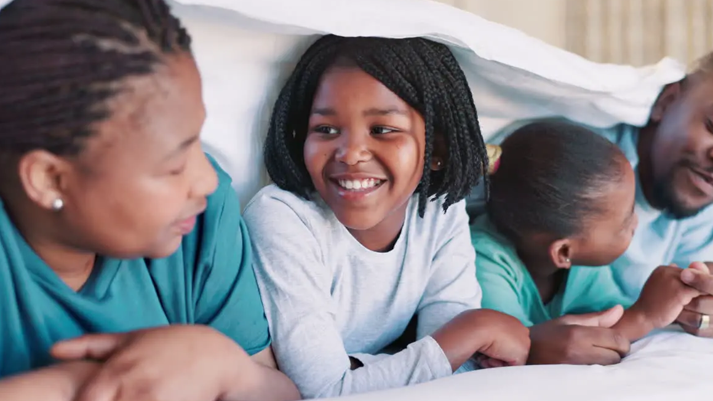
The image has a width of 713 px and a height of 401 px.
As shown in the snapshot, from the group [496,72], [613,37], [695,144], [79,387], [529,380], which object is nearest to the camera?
[79,387]

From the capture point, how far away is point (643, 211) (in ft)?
3.74

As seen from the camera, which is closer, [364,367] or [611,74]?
[364,367]

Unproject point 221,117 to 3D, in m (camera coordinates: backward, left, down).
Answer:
(-0.75, 0.14, -0.09)

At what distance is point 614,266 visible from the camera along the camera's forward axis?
1.12 metres

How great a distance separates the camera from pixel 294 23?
2.24ft

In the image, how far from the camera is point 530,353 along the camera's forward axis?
2.71ft

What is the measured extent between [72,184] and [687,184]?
922 mm

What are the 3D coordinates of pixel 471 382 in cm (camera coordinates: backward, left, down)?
(-60, -10, 16)

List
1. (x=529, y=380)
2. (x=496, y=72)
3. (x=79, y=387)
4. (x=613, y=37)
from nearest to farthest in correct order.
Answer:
(x=79, y=387), (x=529, y=380), (x=496, y=72), (x=613, y=37)

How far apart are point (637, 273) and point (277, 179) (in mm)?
631

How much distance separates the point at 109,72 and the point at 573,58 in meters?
0.65

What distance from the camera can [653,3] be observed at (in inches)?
80.2

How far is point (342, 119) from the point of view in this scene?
0.74m

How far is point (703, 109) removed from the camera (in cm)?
106

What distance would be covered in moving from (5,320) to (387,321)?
0.44 m

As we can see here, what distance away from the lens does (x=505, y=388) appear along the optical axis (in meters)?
0.59

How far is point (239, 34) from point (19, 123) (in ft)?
0.98

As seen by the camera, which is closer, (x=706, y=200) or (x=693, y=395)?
(x=693, y=395)

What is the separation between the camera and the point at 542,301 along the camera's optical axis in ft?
3.41

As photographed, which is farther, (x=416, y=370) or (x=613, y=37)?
(x=613, y=37)

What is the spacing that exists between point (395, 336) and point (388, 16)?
389 mm

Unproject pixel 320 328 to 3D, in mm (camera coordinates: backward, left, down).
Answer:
(-713, 36, 129)
